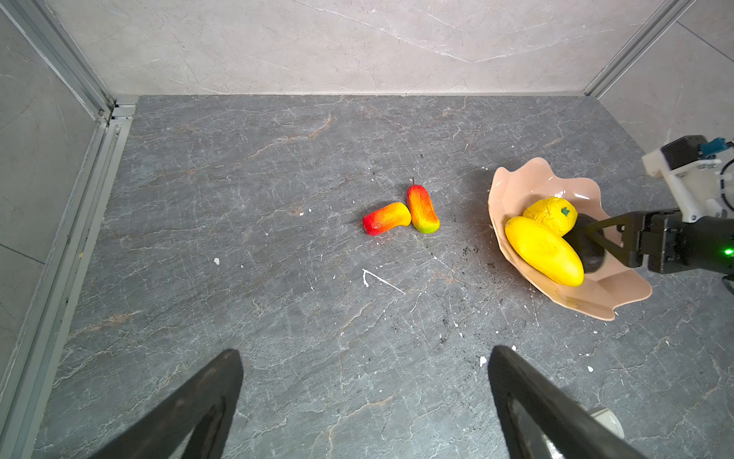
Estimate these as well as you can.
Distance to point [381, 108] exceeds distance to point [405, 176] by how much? 85mm
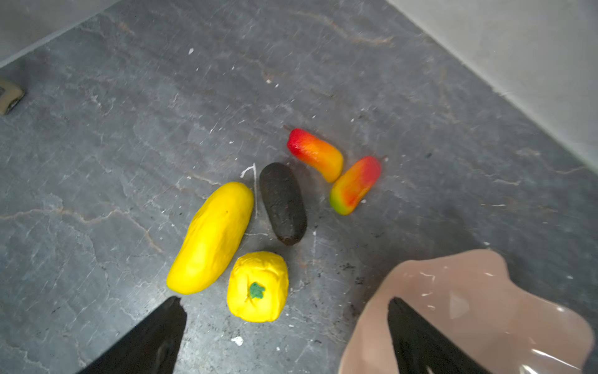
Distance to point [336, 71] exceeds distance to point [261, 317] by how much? 137mm
